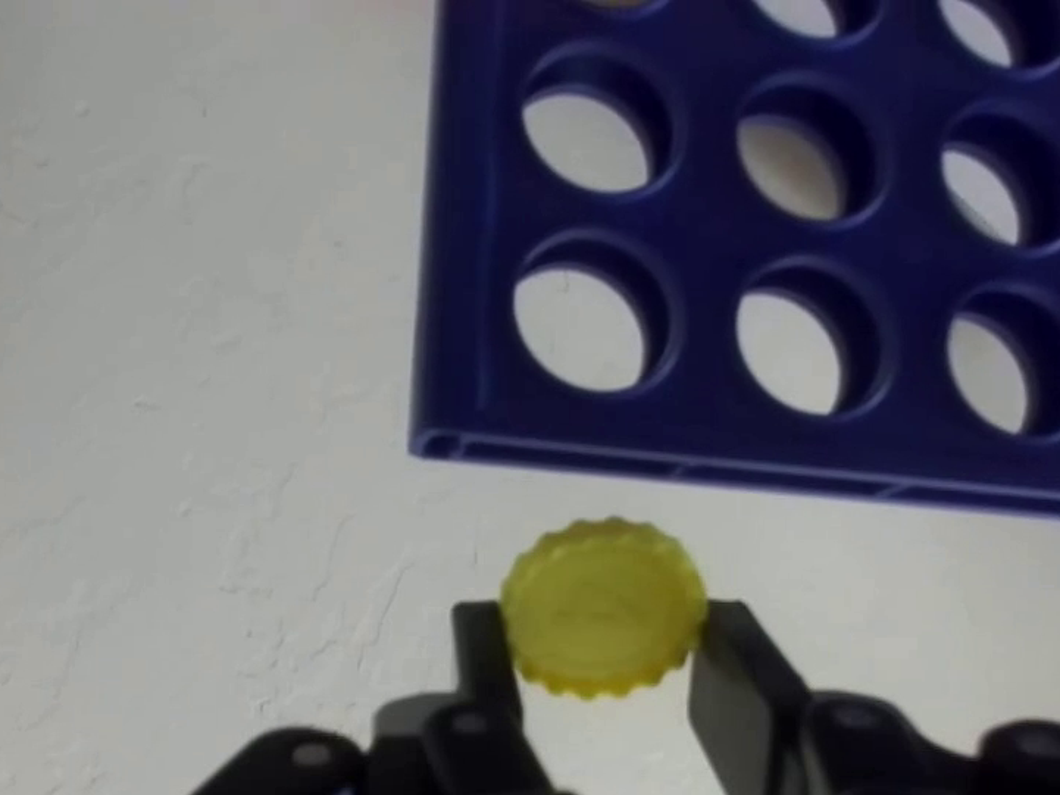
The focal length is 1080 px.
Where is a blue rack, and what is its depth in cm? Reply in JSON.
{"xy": [688, 63], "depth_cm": 17.0}
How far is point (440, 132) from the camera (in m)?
0.164
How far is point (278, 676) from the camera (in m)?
0.313
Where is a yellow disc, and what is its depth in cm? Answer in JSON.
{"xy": [603, 590], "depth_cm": 16.0}
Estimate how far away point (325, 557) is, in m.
0.330
